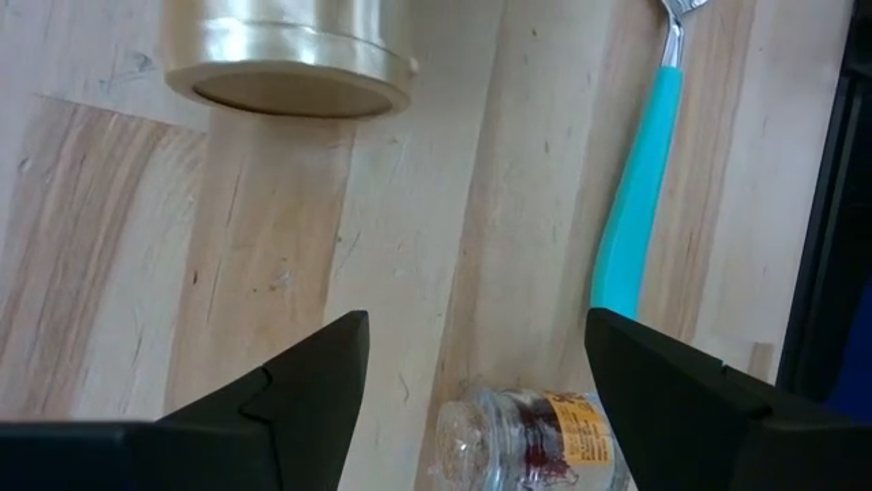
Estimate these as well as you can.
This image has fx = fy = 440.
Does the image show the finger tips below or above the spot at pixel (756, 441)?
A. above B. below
A. above
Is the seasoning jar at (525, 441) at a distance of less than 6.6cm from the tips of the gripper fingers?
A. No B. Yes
B. Yes
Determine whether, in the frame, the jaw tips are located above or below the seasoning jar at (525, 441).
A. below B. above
B. above
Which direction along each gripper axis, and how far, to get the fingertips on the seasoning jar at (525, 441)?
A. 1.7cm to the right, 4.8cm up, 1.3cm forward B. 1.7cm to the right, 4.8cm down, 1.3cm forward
B. 1.7cm to the right, 4.8cm down, 1.3cm forward
